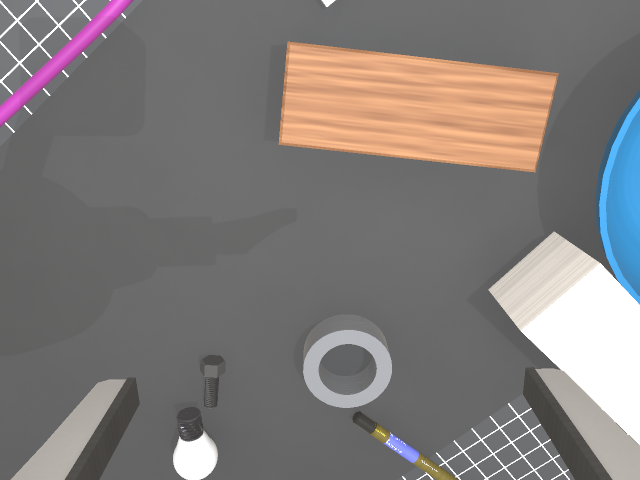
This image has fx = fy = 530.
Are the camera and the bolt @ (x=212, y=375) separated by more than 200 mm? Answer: Yep.
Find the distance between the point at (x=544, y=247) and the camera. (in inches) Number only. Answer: 11
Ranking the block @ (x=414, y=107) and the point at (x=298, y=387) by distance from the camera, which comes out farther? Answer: point at (x=298, y=387)
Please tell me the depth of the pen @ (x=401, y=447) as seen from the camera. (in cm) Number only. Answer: 32
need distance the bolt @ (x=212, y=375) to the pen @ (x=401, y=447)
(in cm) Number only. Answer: 12
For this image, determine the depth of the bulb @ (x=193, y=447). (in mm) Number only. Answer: 305
